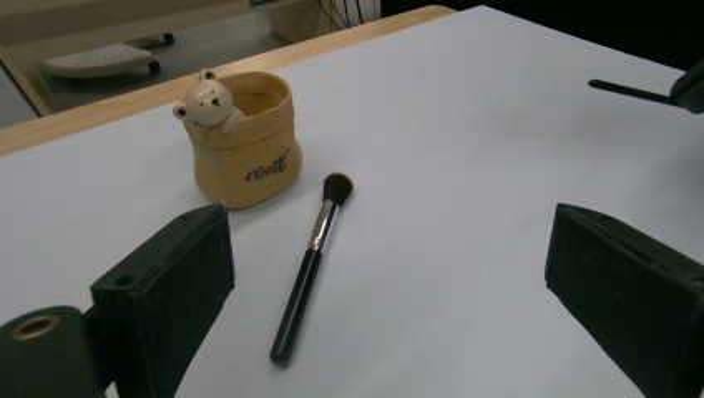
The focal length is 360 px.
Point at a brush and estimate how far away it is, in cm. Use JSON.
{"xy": [311, 266], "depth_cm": 23.4}
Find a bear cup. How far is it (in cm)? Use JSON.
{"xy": [244, 153], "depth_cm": 24.8}
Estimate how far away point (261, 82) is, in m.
0.28
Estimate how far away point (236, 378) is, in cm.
19.4
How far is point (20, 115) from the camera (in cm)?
113.4
